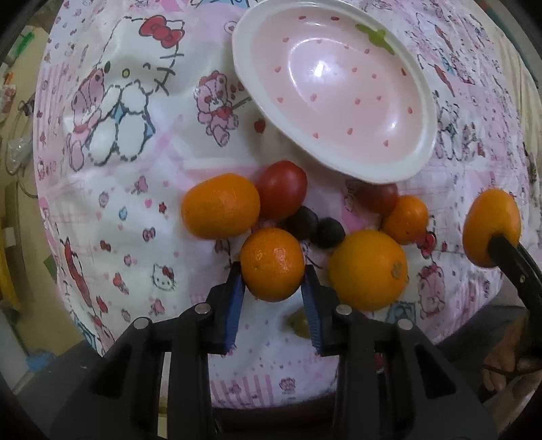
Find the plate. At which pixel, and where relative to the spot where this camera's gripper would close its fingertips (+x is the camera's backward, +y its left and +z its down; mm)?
(257, 87), offset (21, 9, -114)

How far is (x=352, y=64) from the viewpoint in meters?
0.15

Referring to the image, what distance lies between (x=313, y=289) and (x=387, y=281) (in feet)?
0.20

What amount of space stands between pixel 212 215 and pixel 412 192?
177mm

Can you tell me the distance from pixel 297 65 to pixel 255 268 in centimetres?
15.9

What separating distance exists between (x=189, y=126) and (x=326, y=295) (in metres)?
0.13

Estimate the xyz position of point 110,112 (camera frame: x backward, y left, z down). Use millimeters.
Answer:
(-100, 113, -73)

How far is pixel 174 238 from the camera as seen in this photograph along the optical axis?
0.12m

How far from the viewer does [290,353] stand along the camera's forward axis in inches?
5.73

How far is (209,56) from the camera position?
0.363ft

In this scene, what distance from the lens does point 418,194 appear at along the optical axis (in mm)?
166

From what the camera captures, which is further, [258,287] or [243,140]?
[243,140]

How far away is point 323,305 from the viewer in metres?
0.08

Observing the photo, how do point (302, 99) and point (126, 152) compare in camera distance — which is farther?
point (302, 99)

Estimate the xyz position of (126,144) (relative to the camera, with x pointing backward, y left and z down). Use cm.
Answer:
(-10.7, 9.5, -4.8)

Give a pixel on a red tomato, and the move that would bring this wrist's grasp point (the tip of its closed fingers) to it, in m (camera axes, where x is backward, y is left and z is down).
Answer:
[379, 197], offset (-0.011, -0.081, -0.049)

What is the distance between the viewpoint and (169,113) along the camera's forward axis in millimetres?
114

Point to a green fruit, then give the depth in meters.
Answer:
[299, 322], 0.133 meters

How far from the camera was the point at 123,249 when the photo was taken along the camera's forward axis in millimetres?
111
